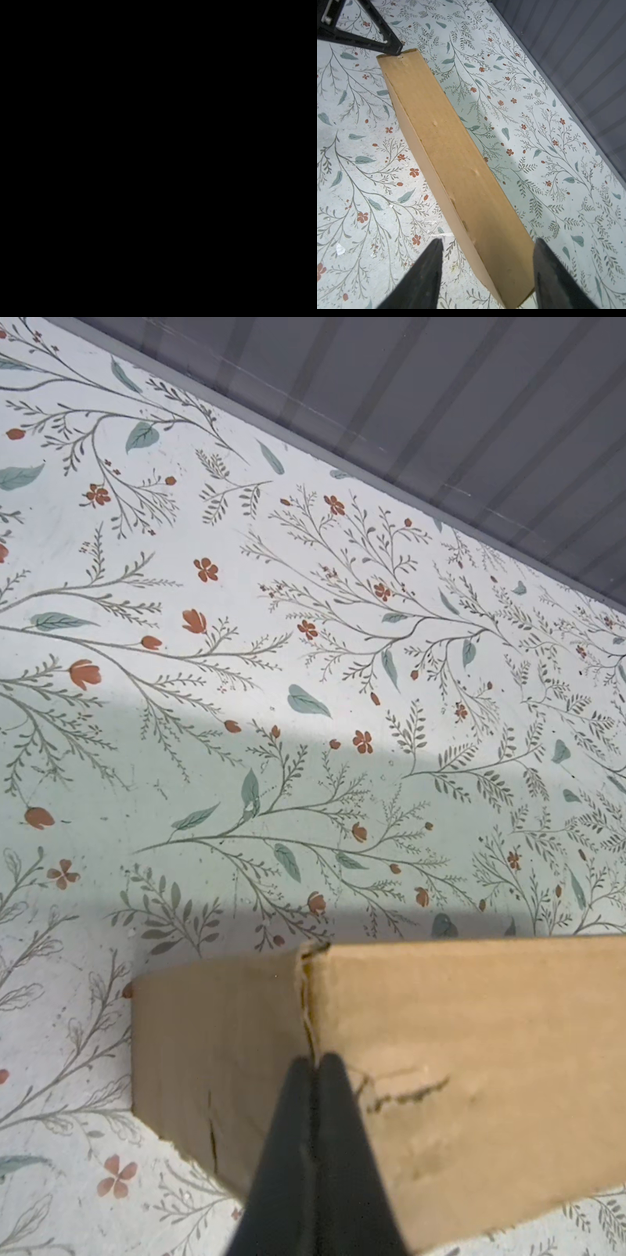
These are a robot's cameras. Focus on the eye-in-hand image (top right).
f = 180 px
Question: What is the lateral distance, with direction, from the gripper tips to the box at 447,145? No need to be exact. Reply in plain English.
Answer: It comes to 4 cm to the left.

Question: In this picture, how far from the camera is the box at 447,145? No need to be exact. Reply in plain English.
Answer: Roughly 18 cm from the viewpoint.

